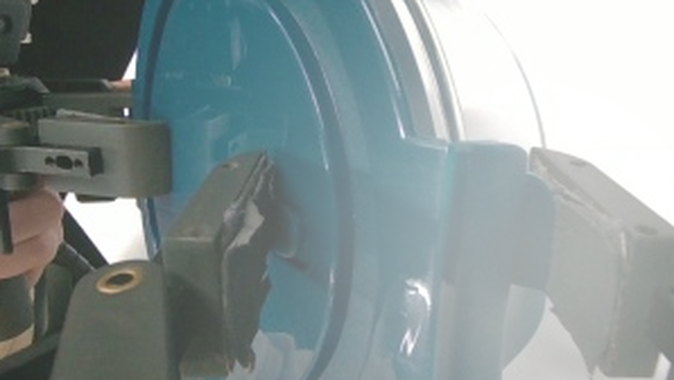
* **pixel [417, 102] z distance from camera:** 7.7cm.
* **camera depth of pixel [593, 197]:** 7.7cm.
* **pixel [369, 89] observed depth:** 8.1cm.
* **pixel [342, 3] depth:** 8.3cm.
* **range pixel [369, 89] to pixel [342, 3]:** 1.6cm.
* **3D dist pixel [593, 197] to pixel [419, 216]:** 2.8cm.
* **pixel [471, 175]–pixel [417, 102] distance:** 1.5cm.
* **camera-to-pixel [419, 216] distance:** 7.6cm.
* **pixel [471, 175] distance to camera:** 7.1cm.
